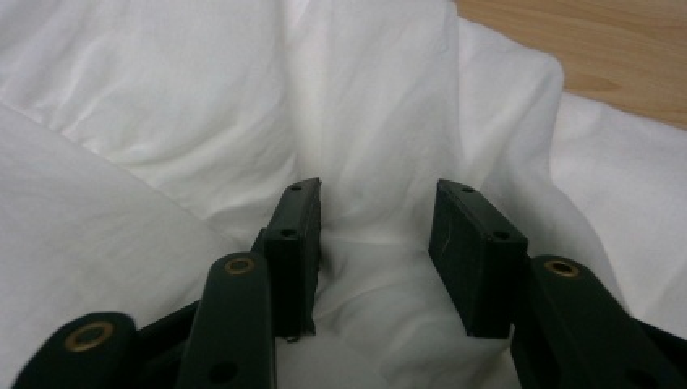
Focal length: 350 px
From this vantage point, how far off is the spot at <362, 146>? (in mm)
125 mm
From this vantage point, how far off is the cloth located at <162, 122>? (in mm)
142 mm
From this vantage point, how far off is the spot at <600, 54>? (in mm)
178 mm
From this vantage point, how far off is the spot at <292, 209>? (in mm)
87 mm
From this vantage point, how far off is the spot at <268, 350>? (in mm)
51 mm
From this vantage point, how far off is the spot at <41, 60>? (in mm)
170 mm
